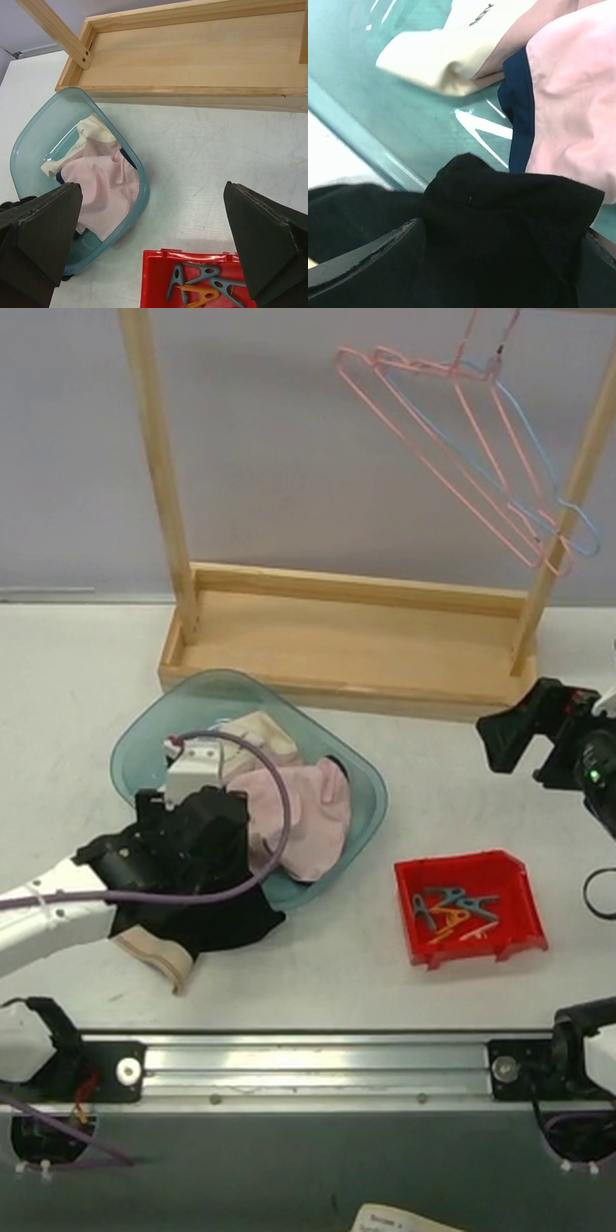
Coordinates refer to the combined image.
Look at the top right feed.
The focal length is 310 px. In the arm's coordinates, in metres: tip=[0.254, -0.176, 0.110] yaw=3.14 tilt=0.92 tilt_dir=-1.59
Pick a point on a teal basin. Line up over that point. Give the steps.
Teal basin: pixel (338, 62)
Going straight down, the gripper lands at: (497, 226)
Offset right in the image: about -0.131 m
Offset up in the image: about 0.121 m
Image right, in the arm's axes = (cos(yaw), sin(yaw)) = (cos(3.14), sin(3.14)) = (-1.000, 0.002)
Image up, in the arm's axes = (-sin(yaw), cos(yaw)) = (-0.002, -1.000)
Move = offset right * image right + offset up * image up = -0.131 * (-1.000, 0.002) + 0.121 * (-0.002, -1.000) = (0.131, -0.121) m
New position = tip + move = (0.254, -0.176) + (0.131, -0.121) = (0.385, -0.297) m
Length of the move = sqrt(0.131^2 + (-0.121)^2) = 0.178 m
Lined up already (within 0.02 m)? 0.178 >= 0.02, so no
